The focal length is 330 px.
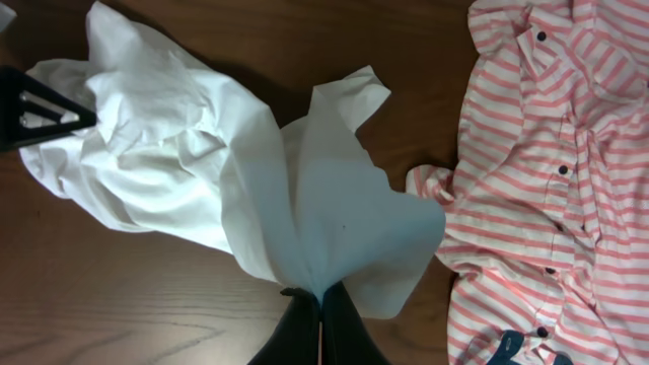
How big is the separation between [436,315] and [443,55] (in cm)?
35.2

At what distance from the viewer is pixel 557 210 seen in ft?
1.43

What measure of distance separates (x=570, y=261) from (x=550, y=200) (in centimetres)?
8.0

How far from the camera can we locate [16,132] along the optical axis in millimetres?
279

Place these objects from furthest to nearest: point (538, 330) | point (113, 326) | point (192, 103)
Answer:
1. point (538, 330)
2. point (113, 326)
3. point (192, 103)

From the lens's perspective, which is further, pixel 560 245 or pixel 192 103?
pixel 560 245

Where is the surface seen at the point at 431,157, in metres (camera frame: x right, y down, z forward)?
(0.148, -0.031, 0.443)

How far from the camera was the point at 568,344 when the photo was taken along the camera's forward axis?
0.43 meters

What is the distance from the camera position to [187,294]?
40.5cm

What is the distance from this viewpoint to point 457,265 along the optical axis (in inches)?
16.67

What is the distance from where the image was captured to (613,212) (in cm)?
44.3

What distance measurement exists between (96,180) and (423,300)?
16.72 inches

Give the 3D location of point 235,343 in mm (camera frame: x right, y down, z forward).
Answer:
(-107, 202, 407)

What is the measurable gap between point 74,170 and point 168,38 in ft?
0.65

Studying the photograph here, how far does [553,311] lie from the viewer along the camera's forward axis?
0.43 m

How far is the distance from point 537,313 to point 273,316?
0.35 meters

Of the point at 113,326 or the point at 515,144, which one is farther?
the point at 515,144

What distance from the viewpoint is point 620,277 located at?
17.85 inches

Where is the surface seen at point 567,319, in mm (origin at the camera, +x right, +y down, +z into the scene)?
(328, 186, 434)

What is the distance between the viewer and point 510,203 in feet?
1.43

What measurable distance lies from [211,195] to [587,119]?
0.48 m

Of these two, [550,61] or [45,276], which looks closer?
[45,276]

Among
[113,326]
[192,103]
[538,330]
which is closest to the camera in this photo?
[192,103]
